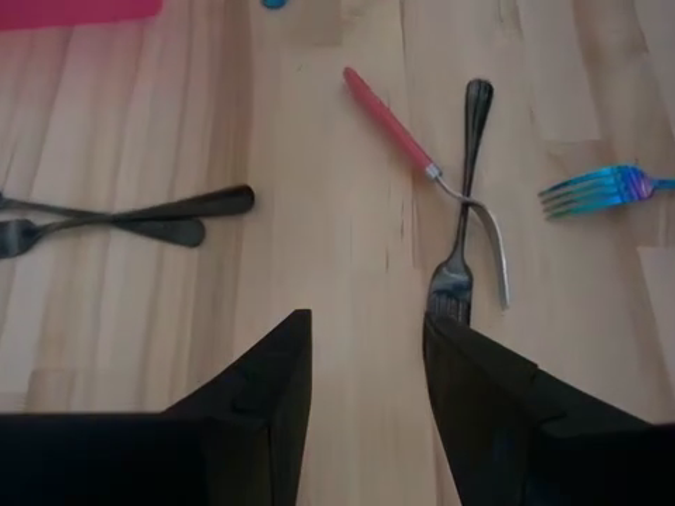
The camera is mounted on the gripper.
Prompt: If the blue-cyan fork located at x=618, y=184 and the red-handled fork located at x=367, y=99 were packed in a box in reverse order from how the photo shows them, which side would the blue-cyan fork located at x=618, y=184 be on, left or right?
Response: left

Prompt: If the blue-cyan fork located at x=618, y=184 got shoved toward the red-handled fork located at x=367, y=99, would it move to the right from the camera's view?
Response: no

Prompt: If rows were numbered upward starting from the bottom edge, which of the blue-cyan fork located at x=618, y=184 or the red-handled fork located at x=367, y=99 would be in a higher-numbered row?
Response: the red-handled fork

